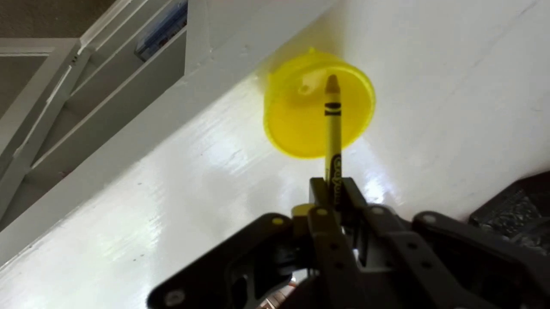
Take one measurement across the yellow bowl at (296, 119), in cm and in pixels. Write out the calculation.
Physical span: about 5.9 cm
Edge pixels: (265, 131), (367, 77)
Span in the image = sqrt((367 - 265)^2 + (131 - 77)^2) = 115 px
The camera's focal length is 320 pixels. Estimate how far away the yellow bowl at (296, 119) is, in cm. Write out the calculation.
Depth = focal length * physical span / span in the image = 320 * 5.9 / 115 = 16.4 cm
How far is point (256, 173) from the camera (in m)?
0.23
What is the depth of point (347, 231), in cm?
14.6
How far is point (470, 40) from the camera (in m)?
0.19
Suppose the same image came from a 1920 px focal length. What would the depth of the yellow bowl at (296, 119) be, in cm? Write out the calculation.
Depth = focal length * physical span / span in the image = 1920 * 5.9 / 115 = 98.5 cm
